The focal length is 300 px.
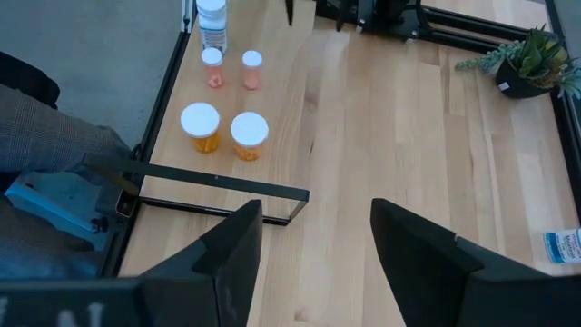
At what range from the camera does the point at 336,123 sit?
50.7cm

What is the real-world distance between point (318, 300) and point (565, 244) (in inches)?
15.54

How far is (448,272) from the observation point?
6.2cm

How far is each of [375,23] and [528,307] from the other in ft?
2.012

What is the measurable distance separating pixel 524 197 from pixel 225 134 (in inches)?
20.56

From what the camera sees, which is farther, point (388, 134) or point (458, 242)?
point (388, 134)

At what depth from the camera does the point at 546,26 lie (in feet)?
2.194

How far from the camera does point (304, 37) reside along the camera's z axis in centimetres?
50.5

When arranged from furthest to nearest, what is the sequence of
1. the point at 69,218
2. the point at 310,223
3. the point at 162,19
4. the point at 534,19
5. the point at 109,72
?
the point at 162,19 → the point at 109,72 → the point at 69,218 → the point at 534,19 → the point at 310,223

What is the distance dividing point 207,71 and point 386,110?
31.7cm

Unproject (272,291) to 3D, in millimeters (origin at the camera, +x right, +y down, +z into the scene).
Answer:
(-25, 181, 400)

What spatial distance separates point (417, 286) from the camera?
0.246ft

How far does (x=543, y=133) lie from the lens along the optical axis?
1.850ft

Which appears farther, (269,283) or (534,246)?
(534,246)

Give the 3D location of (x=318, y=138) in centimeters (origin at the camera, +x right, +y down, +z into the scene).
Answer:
(4.6, -3.5, 49.2)

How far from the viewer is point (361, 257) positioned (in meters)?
0.433

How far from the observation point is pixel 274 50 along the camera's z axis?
487mm
